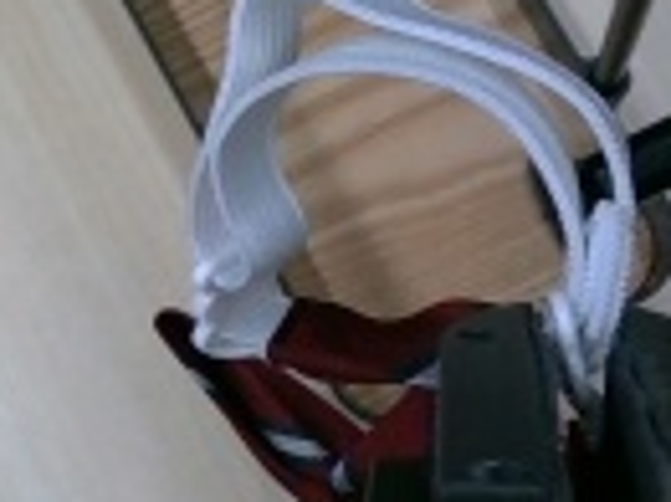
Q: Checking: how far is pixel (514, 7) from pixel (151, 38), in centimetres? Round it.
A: roughly 10 cm
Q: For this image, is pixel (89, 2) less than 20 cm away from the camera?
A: no
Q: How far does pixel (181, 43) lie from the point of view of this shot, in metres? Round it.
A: roughly 0.32 m
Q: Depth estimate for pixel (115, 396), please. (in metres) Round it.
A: roughly 0.31 m
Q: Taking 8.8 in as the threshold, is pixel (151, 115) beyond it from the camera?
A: yes
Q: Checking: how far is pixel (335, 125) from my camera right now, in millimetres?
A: roughly 313 mm
